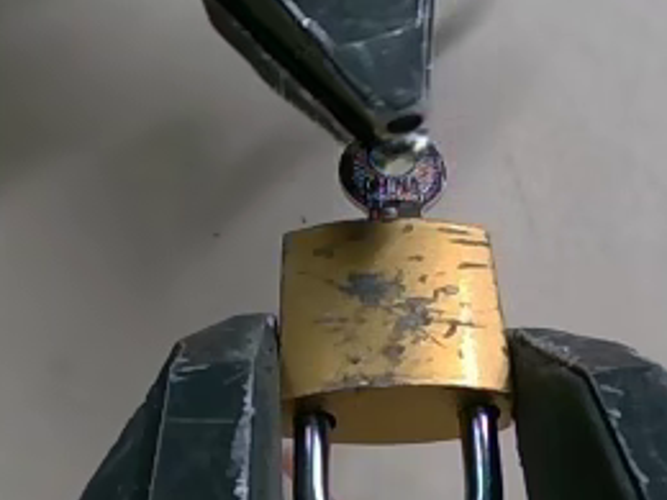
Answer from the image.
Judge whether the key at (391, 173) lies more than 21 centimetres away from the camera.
nope
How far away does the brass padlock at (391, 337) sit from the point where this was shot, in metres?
0.098 metres
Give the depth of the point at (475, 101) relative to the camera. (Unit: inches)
9.6 inches
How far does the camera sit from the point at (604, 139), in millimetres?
257 millimetres
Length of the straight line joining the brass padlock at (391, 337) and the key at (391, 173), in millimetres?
21 millimetres
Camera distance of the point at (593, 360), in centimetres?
8.8 centimetres
